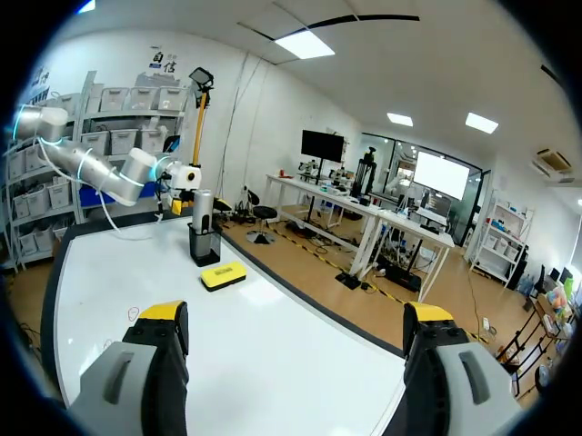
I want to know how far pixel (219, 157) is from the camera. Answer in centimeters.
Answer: 243.2 cm.
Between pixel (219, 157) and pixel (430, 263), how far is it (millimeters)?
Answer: 3329 mm.
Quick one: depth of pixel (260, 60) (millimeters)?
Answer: 2176 mm.
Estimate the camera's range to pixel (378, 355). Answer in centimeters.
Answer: 28.2 cm.
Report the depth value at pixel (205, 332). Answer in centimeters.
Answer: 27.7 cm.
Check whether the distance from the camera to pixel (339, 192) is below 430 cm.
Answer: Yes.
